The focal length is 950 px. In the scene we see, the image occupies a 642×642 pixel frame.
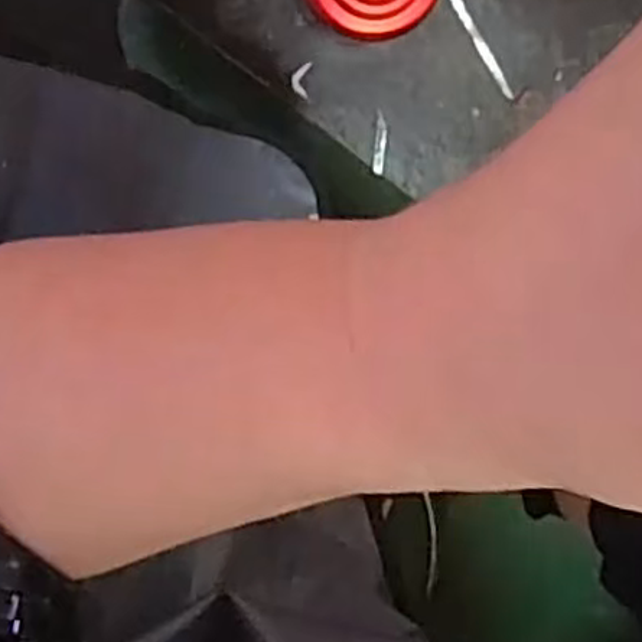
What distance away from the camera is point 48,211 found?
0.257 metres

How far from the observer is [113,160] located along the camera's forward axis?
28.0cm

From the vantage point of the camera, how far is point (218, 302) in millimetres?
151

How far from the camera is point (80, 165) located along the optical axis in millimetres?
267

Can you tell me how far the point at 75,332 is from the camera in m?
0.152

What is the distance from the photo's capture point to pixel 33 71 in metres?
0.248

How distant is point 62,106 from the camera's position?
10.17 inches
